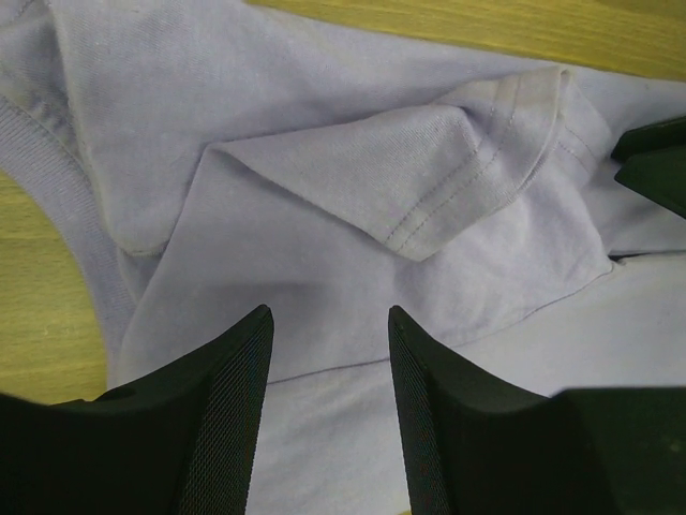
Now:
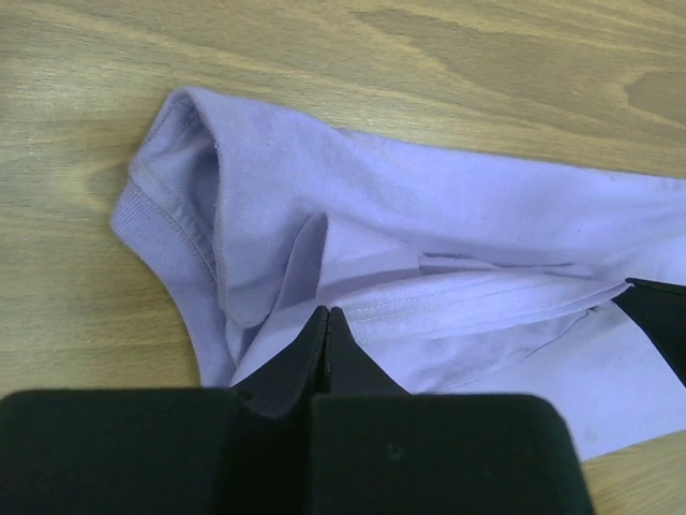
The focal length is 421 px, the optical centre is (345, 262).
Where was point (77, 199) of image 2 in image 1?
out of view
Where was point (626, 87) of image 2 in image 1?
out of view
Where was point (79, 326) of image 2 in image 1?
out of view
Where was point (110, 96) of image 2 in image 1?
out of view
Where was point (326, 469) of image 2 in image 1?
on the gripper
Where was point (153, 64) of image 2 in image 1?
out of view
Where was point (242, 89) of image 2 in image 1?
out of view
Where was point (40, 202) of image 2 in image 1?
out of view
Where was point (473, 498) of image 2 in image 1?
on the gripper
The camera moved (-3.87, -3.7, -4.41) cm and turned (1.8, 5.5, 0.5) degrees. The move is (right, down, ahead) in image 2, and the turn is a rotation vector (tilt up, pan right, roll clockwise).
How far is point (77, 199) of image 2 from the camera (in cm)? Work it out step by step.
Same point in image 1: out of view, so can't triangulate
Depth by eye ≈ 15.1 cm
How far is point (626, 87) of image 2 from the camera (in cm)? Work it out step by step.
Same point in image 1: out of view, so can't triangulate
Depth by eye ≈ 26.1 cm
